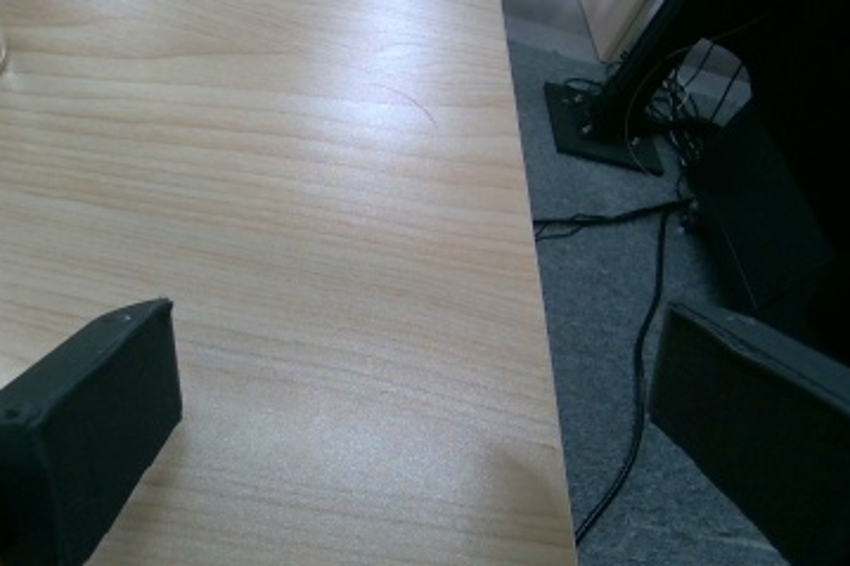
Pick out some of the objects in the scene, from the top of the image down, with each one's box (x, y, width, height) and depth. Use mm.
- black cable: [561, 78, 43, 17]; 1429 mm
- black cable: [533, 199, 158, 43]; 1122 mm
- black cable: [575, 208, 100, 339]; 852 mm

